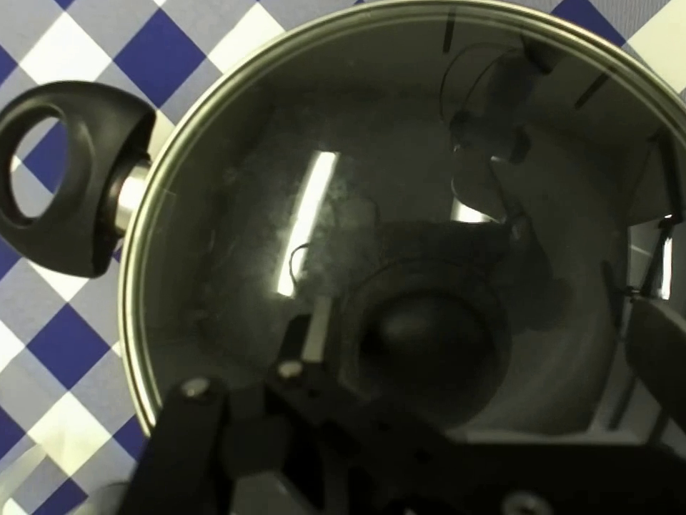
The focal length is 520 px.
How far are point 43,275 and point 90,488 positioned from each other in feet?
0.49

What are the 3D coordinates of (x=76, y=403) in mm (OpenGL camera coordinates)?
(-179, -99, -369)

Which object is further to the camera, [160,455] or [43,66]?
[43,66]

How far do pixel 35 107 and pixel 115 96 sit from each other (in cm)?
3.1

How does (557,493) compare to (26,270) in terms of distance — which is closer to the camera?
(557,493)

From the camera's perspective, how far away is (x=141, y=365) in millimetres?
229

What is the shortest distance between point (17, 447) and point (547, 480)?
40.4 centimetres

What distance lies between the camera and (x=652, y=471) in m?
0.09

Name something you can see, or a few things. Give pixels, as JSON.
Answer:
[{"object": "dark knob", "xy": [429, 340]}, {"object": "lid", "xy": [246, 235]}]

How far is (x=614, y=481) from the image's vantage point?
0.276ft

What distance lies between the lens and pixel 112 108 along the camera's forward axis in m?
0.23

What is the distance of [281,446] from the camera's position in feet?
0.38

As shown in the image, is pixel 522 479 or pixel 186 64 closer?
pixel 522 479

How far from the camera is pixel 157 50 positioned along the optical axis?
33.3cm

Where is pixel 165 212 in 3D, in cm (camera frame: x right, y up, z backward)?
(-7.4, 1.9, -22.6)

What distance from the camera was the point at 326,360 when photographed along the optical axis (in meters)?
0.13

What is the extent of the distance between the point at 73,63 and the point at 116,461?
0.860ft

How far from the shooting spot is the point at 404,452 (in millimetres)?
85
